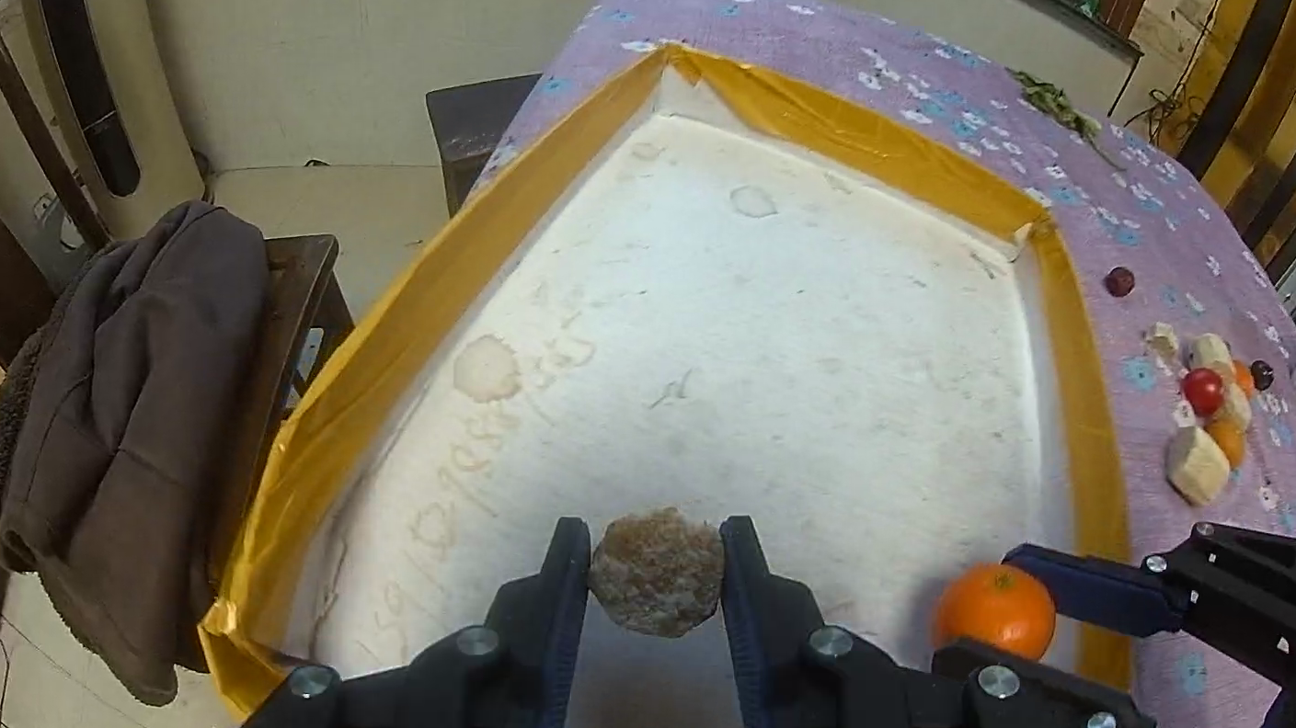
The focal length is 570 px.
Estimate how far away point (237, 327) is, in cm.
45.5
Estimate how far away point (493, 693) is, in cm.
7.2
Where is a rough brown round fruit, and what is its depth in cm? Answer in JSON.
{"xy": [658, 584], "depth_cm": 10.9}
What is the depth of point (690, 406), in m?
0.178
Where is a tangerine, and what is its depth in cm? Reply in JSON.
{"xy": [996, 609], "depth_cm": 11.4}
